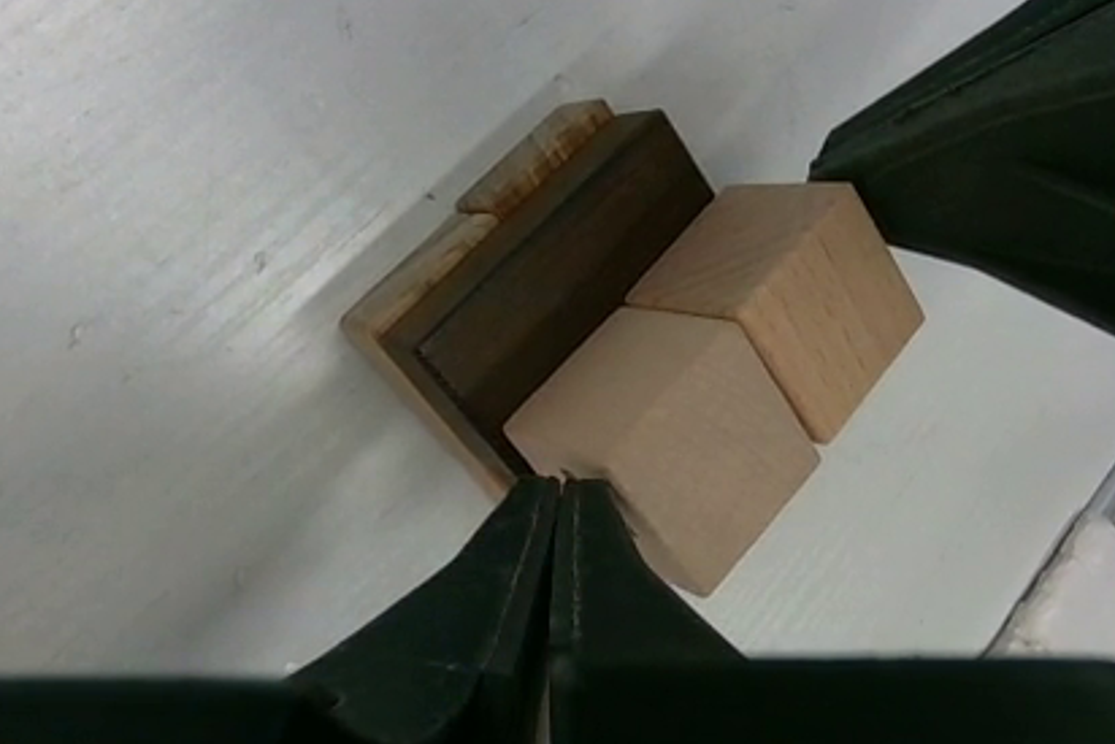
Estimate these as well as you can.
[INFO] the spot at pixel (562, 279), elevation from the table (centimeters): 3
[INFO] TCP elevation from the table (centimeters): 6
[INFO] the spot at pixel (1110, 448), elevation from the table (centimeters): 0
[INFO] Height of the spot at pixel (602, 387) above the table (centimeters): 4
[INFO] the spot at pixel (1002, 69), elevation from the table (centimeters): 8
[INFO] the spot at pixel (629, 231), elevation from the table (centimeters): 3
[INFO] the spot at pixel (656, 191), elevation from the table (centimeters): 3
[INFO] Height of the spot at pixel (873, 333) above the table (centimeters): 6
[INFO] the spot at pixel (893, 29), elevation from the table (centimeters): 0
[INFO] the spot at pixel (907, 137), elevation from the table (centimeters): 7
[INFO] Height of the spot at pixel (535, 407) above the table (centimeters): 3
